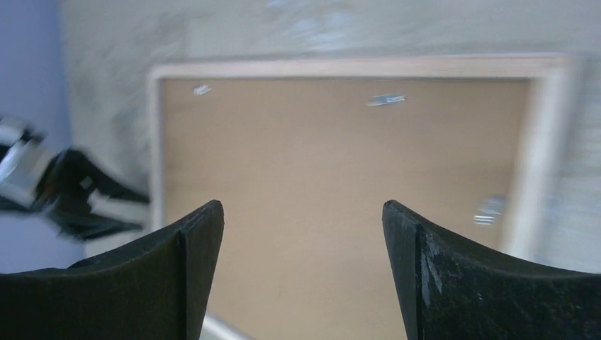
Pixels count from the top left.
**camera to the surface at 248,96 distance pls**
That's 0.340m.

**camera to the surface at 61,257 distance pls**
That's 0.649m.

**camera to the surface at 475,66 distance pls**
That's 0.216m.

**camera to the surface at 435,258 distance pls**
That's 0.090m.

**camera to the surface at 162,74 distance pls**
That's 0.422m.

